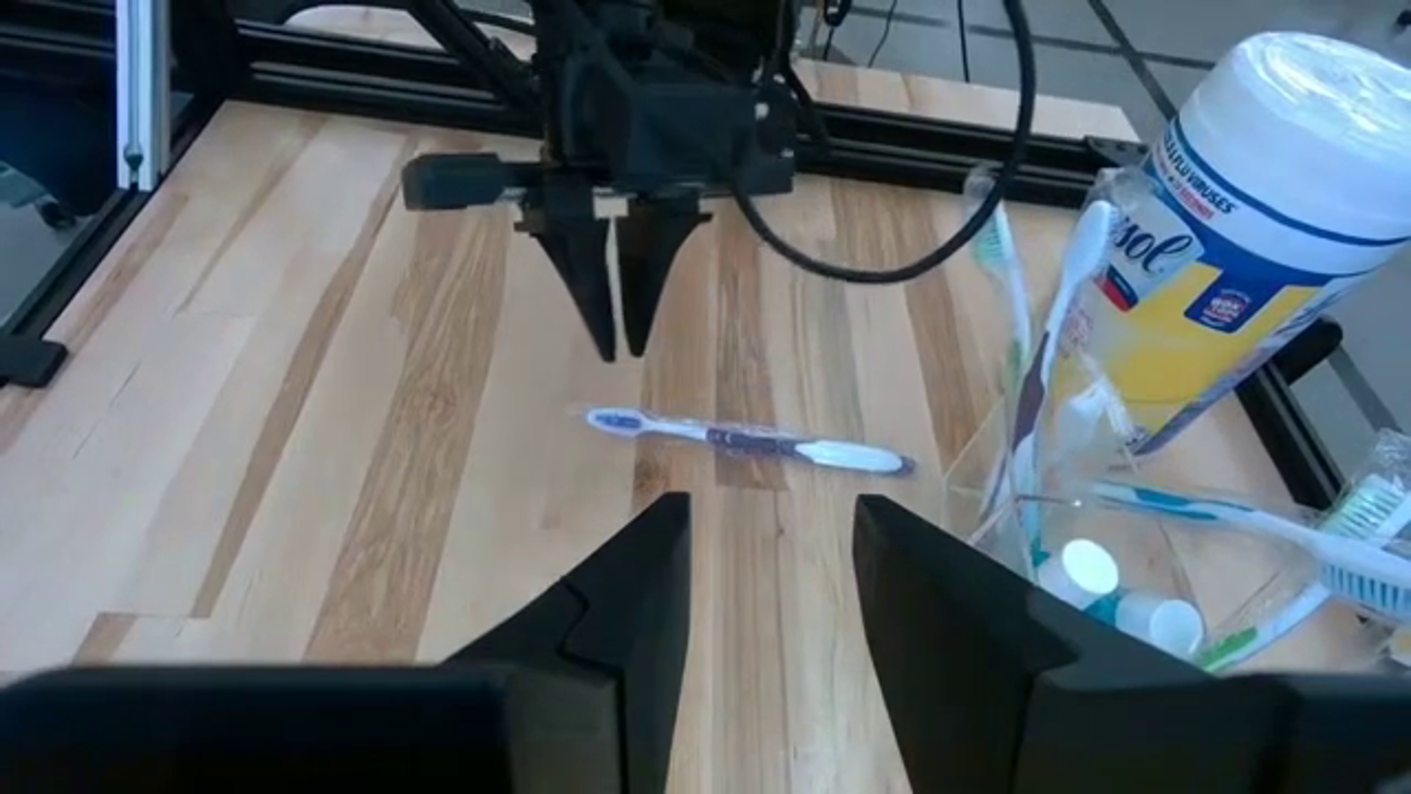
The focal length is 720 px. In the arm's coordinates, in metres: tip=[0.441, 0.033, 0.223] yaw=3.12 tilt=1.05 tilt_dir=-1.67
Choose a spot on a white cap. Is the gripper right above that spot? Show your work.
White cap: at (1083, 572)
Going straight down, the gripper lands: below the picture
Error right in the picture ≈ 0.156 m
Error up in the picture ≈ 0.067 m
Picture right, in the arm's axes = (cos(yaw), sin(yaw)) = (cos(3.12), sin(3.12)) = (-1.000, 0.022)
Picture up, in the arm's axes = (-sin(yaw), cos(yaw)) = (-0.022, -1.000)
Move = error right × picture right + error up × picture up = 0.156 × (-1.000, 0.022) + 0.067 × (-0.022, -1.000) = (-0.157, -0.064) m
Goal = tip + move = (0.441, 0.033) + (-0.157, -0.064) = (0.284, -0.031) m
Length of the move = √((-0.157)² + (-0.064)²) = 0.170 m
Lined up (within 0.02 m)? 0.170 ≥ 0.02, so no
